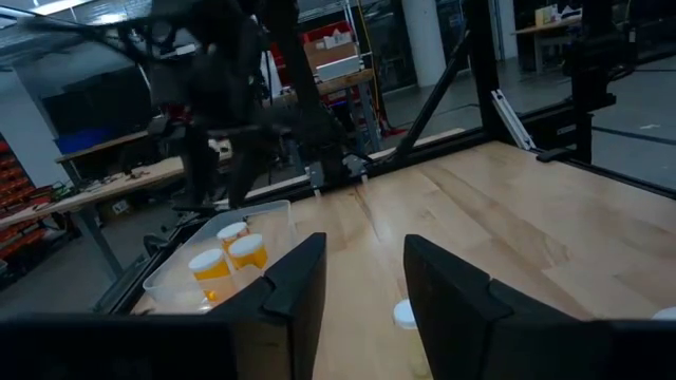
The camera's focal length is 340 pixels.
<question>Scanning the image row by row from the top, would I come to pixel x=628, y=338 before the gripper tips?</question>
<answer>No.</answer>
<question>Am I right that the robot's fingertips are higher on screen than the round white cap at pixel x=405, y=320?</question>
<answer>Yes.</answer>
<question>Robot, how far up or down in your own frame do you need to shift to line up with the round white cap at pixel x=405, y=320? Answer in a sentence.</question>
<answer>It's 7.1 inches down.</answer>
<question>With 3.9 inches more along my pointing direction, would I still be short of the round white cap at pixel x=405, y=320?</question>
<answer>yes</answer>
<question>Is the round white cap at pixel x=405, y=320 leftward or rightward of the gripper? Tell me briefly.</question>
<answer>Easy: right.</answer>
